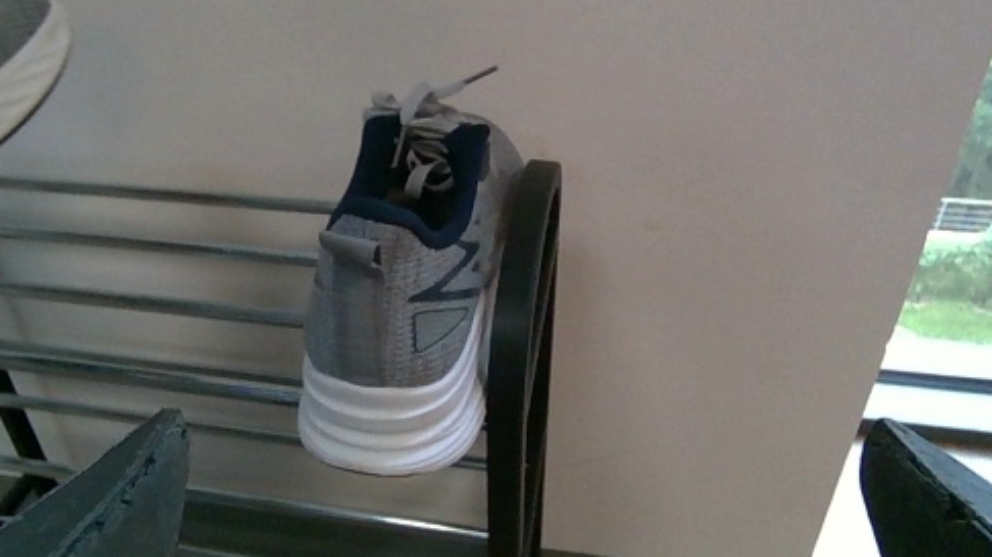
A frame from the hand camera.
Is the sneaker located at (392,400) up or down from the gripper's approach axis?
down

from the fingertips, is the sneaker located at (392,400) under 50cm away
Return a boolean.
true

